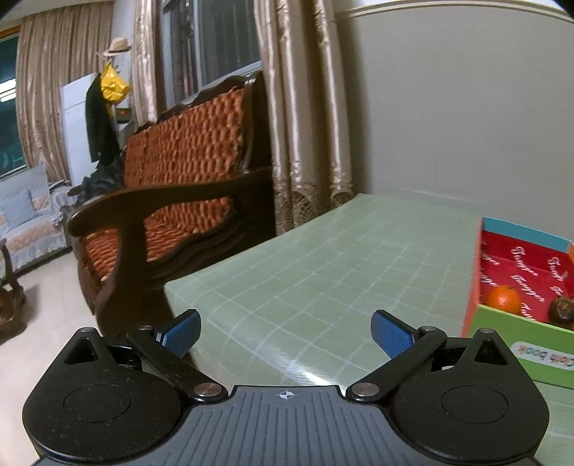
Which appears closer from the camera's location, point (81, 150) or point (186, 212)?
point (186, 212)

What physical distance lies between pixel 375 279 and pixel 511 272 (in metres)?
0.208

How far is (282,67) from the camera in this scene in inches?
22.98

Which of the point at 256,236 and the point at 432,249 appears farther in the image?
the point at 256,236

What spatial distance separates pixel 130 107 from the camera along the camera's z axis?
1.792 metres

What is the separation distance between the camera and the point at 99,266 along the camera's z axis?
2.082 ft

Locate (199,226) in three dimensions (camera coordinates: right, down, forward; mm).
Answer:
(-317, -77, 948)

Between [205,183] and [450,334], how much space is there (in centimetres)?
59.6

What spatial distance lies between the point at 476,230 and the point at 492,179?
18.2cm

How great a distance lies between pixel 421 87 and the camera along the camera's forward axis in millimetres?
511

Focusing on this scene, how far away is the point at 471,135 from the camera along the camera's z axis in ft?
1.557

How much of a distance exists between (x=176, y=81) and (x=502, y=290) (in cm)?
205.4

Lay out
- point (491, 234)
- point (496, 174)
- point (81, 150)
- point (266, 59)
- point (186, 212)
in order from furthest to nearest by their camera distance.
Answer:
point (81, 150)
point (186, 212)
point (266, 59)
point (496, 174)
point (491, 234)

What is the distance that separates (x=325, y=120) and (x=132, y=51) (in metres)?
1.875

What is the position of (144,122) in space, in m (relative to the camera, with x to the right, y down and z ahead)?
(-1.011, -0.894, 1.566)

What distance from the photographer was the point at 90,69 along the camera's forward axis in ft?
6.705

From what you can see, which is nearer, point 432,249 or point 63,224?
point 432,249

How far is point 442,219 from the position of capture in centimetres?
47.6

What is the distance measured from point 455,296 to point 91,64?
3876 millimetres

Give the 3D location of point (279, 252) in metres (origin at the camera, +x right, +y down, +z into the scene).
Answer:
(-0.011, 0.006, 0.394)

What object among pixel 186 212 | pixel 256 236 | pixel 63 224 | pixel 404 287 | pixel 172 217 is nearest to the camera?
pixel 404 287

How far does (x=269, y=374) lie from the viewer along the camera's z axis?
0.207 meters

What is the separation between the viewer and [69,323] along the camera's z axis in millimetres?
972
